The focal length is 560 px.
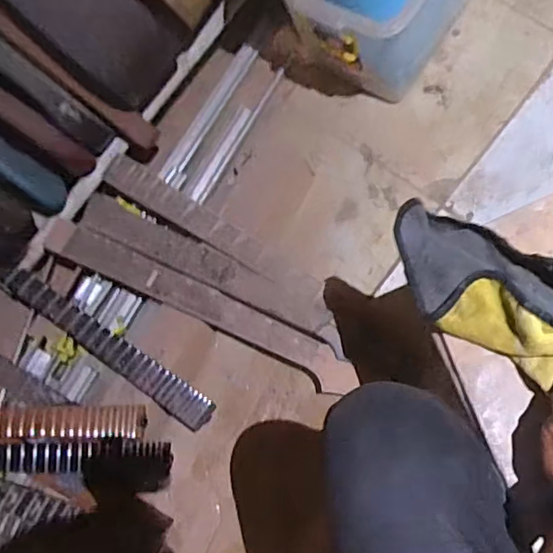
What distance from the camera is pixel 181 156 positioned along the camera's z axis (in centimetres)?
116.1

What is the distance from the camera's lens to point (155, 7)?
40.49 inches

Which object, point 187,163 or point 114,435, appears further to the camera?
point 187,163

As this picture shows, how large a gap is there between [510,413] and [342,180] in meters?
0.663

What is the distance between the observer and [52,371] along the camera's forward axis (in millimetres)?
1113

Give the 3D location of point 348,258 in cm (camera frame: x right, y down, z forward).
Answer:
(14.1, -2.3, 106.4)

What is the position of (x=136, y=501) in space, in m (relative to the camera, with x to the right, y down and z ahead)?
(-0.238, 0.399, 0.975)

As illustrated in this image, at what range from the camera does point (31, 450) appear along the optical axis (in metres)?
1.027

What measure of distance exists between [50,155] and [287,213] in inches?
16.38

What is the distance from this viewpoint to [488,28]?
3.738 ft

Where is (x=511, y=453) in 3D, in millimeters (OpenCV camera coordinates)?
(248, 188, 539)

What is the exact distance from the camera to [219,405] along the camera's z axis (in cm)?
102.2

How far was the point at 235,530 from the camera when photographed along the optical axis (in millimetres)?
1001

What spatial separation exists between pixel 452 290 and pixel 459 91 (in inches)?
25.93

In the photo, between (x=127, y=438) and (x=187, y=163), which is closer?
(x=127, y=438)

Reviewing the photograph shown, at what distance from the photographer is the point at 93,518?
3.215ft

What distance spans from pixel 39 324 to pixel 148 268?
0.228 m

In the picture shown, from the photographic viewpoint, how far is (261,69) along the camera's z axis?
1247mm

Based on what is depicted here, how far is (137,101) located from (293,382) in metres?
0.573

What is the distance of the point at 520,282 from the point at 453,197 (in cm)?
50.9
